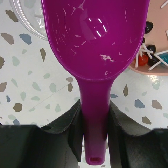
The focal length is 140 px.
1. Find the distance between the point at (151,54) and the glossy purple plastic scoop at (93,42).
11 centimetres
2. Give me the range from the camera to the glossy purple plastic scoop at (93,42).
9 centimetres
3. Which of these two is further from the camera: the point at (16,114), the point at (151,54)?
the point at (16,114)
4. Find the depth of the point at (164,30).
16 centimetres
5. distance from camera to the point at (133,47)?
8 centimetres
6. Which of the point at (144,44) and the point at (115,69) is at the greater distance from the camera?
the point at (144,44)
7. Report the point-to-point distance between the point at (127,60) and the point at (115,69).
1 centimetre
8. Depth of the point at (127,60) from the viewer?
9 centimetres
